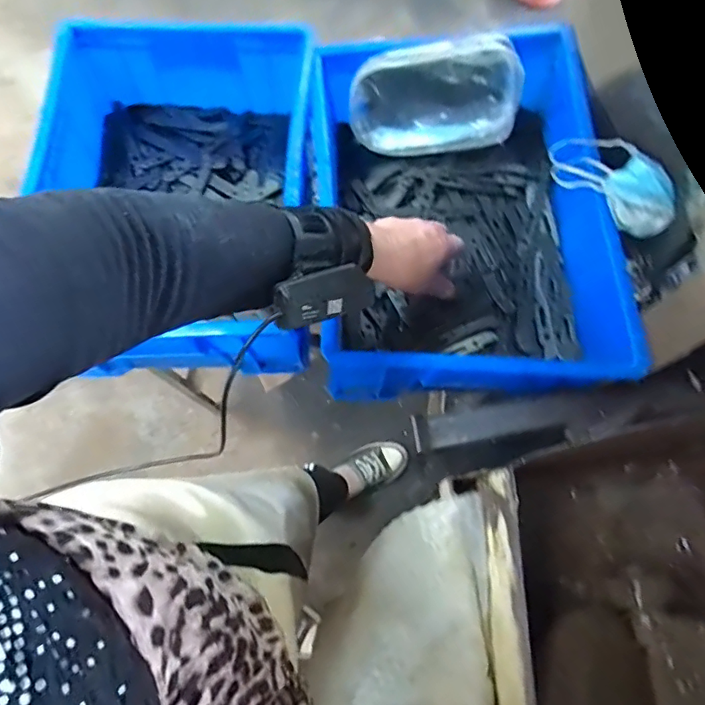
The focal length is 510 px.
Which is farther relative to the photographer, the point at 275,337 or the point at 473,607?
the point at 275,337

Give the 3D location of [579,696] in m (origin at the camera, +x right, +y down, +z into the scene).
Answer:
(0.169, 0.256, 0.381)

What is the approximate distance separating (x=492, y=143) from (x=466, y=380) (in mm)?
321

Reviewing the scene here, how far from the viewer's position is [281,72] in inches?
26.22

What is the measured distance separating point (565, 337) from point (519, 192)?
0.192 metres

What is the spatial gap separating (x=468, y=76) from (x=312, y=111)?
182 millimetres

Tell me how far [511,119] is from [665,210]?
216 millimetres

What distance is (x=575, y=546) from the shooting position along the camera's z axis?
1.646 ft

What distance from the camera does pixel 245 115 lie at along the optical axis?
2.351 feet

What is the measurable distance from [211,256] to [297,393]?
93.3 cm

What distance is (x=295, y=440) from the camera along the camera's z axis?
4.039 feet

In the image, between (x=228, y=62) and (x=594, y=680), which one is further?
(x=228, y=62)

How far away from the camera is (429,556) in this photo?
1.476 feet

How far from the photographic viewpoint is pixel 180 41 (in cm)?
62.2

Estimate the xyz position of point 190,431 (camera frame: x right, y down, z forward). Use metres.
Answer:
(-0.393, 0.191, 1.242)

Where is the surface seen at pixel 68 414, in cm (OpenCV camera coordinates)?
(-69.3, 15.2, 124.7)

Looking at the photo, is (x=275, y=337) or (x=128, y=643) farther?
(x=275, y=337)

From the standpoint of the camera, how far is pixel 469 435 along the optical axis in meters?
0.521

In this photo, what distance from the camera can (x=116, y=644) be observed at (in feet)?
0.557

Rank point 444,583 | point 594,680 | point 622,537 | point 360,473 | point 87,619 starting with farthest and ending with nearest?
point 360,473
point 622,537
point 444,583
point 594,680
point 87,619

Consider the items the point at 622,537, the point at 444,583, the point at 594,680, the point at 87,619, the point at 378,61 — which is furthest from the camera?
the point at 378,61

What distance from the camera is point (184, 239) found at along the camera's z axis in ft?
0.955

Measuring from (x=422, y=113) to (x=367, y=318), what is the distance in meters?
0.266
